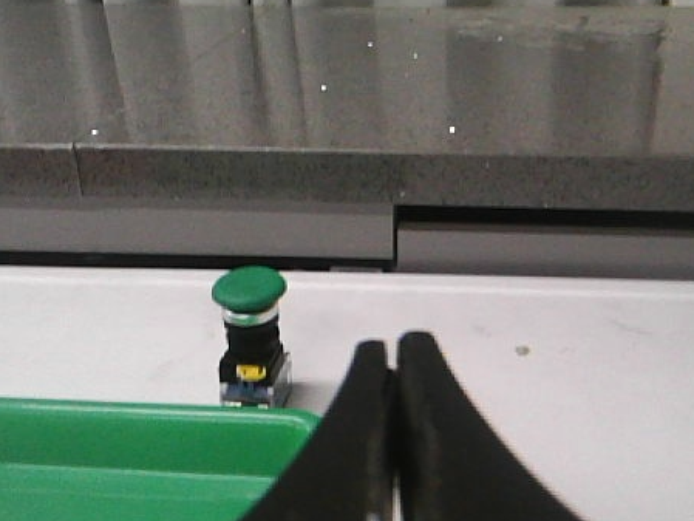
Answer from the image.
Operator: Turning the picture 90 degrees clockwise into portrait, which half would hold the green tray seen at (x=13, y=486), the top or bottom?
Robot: Top.
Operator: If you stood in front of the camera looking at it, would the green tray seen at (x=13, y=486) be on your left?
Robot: No.
